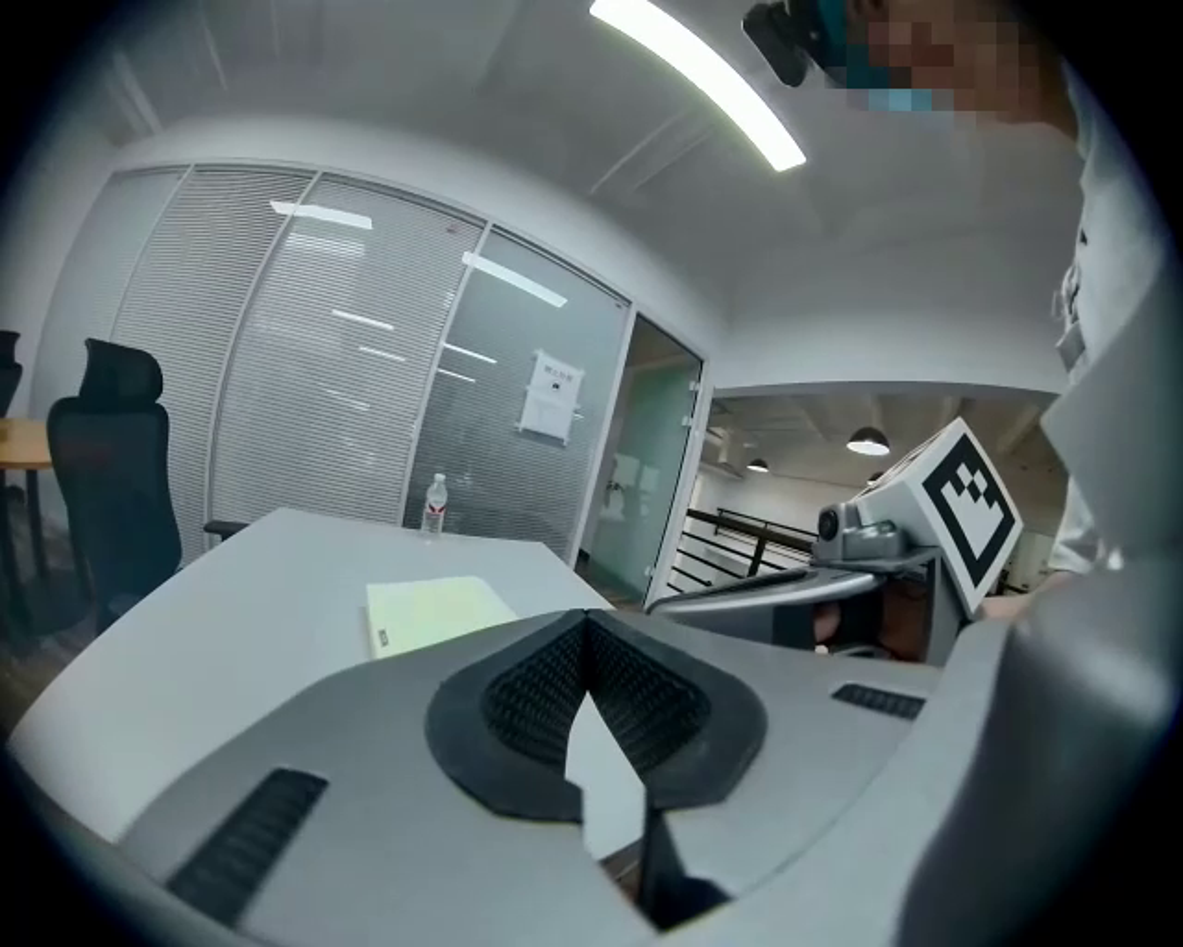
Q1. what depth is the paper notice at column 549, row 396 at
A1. 158.2 centimeters

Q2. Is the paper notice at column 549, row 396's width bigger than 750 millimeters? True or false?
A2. false

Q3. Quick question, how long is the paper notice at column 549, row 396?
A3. 44.6 centimeters

